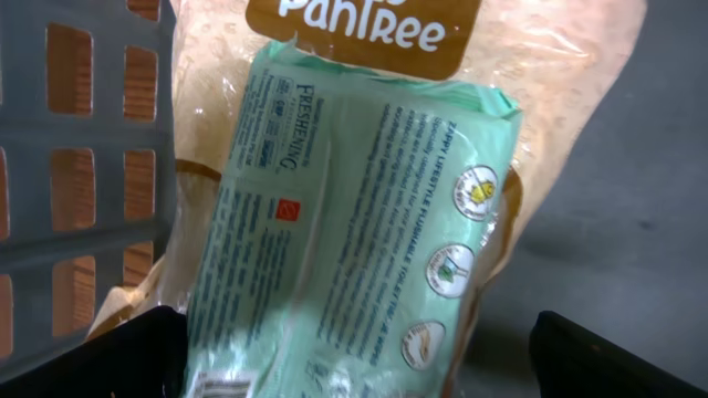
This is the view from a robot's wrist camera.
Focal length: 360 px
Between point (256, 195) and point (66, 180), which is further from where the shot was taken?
point (66, 180)
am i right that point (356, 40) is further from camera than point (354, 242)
yes
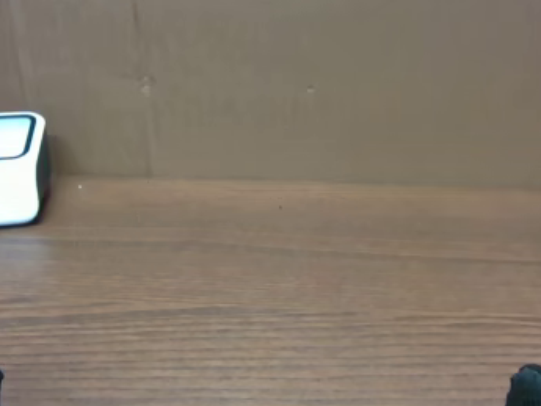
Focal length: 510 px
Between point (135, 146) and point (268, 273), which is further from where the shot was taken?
point (135, 146)
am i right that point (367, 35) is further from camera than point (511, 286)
yes
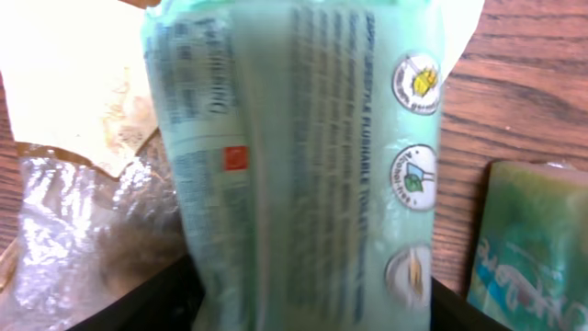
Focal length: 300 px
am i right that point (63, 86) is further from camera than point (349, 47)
yes
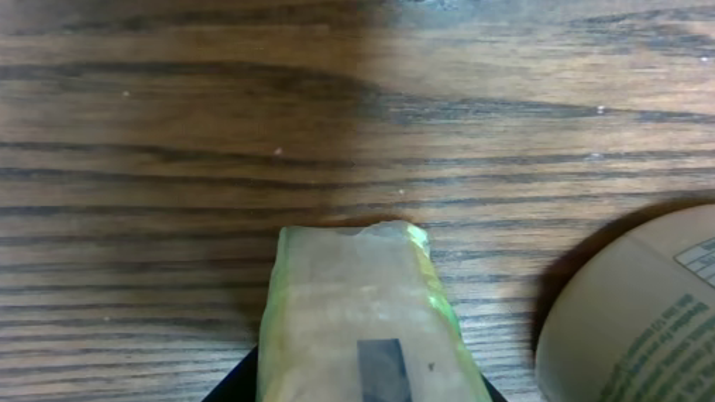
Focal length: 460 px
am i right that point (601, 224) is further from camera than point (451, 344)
yes
